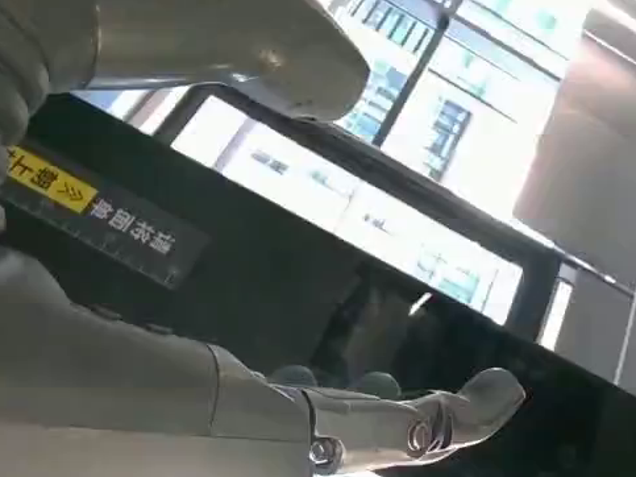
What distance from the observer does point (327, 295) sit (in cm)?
43.1

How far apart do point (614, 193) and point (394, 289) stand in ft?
10.003

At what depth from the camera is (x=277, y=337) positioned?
0.415 meters

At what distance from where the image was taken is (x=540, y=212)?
2957mm

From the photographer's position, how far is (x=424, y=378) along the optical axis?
16.50 inches

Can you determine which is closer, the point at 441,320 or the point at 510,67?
the point at 441,320

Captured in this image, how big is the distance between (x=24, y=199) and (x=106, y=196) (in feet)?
0.174

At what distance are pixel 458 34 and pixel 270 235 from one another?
3.442m

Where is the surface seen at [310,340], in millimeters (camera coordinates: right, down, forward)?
(-5, 75, 417)

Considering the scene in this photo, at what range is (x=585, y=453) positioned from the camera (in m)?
0.415

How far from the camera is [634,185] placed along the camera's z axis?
10.018 feet

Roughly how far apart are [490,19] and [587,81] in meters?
0.729

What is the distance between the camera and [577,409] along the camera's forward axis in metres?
0.428

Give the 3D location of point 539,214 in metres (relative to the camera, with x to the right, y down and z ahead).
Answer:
(1.186, -0.131, 2.951)

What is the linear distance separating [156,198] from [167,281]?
0.211 ft

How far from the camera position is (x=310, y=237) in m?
0.445

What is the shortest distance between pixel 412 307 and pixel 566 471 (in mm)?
171

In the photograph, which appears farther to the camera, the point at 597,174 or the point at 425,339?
the point at 597,174

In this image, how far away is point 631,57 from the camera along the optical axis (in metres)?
3.416

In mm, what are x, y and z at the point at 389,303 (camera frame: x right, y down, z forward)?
(56, 51, 437)

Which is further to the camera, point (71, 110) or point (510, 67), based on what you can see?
point (510, 67)
